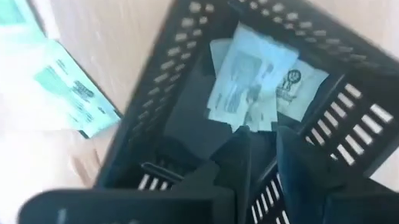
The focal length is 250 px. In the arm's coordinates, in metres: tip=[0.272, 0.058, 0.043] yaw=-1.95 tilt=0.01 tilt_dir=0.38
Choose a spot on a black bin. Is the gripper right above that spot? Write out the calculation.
Black bin: pixel (378, 114)
Where the gripper would land: (256, 101)
Offset right in the image ≈ 0.059 m
Offset up in the image ≈ 0.004 m
Image right, in the arm's axes = (cos(yaw), sin(yaw)) = (cos(-1.95), sin(-1.95)) = (-0.370, -0.929)
Image up, in the arm's axes = (-sin(yaw), cos(yaw)) = (0.929, -0.370)
Move = offset right · image right + offset up · image up = 0.059 · (-0.370, -0.929) + 0.004 · (0.929, -0.370) = (-0.018, -0.056) m
Target = tip + move = (0.272, 0.058) + (-0.018, -0.056) = (0.254, 0.002) m
Distance to move = √((-0.018)² + (-0.056)²) = 0.059 m
Lined up (within 0.02 m)? 0.059 ≥ 0.02, so no
